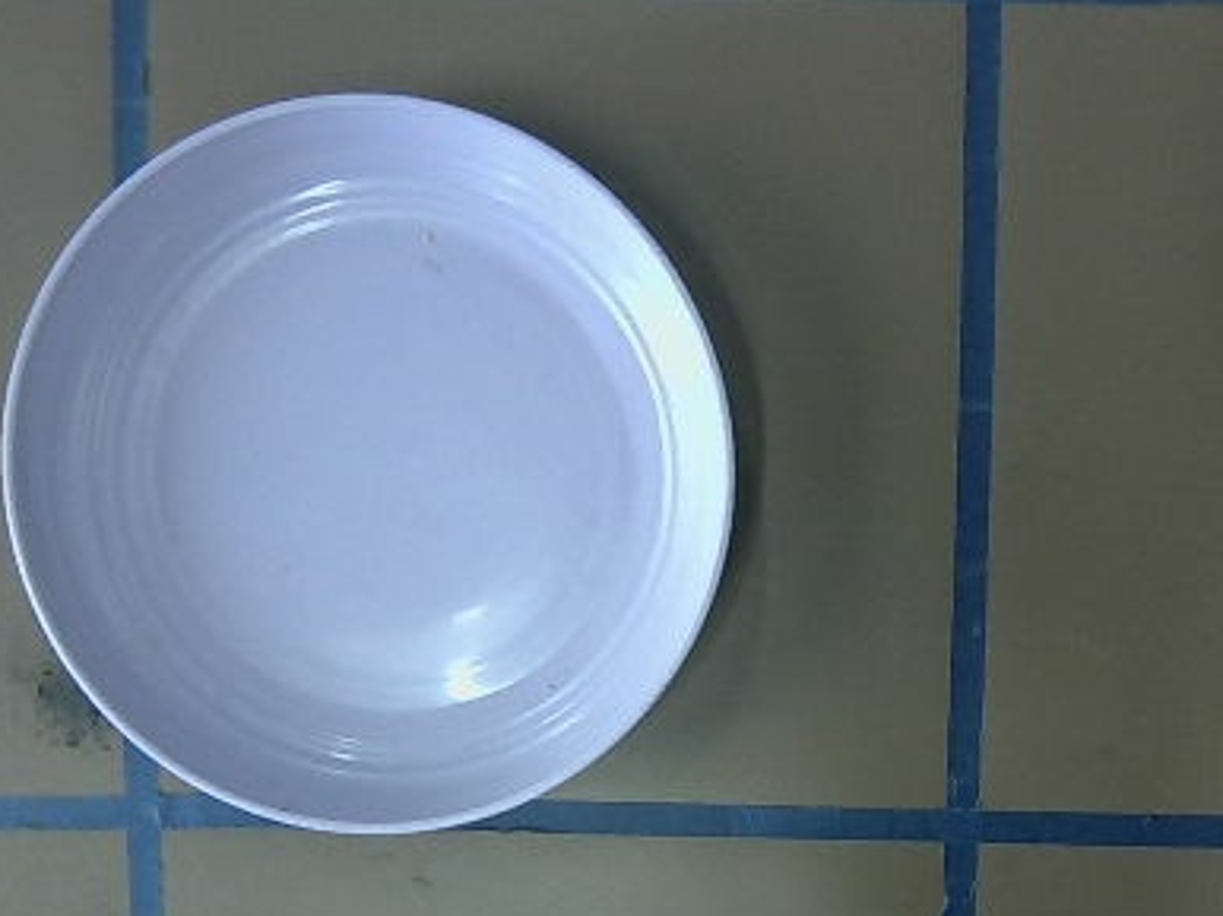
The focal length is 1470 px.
Q: To pick up the plate, how wide is it across? I need it in centimetres. Round it. Write numbers in words.
A: twenty centimetres
Q: Depth estimate for the plate, please. I need it in centimetres. Round it. Write numbers in words.
A: forty-two centimetres
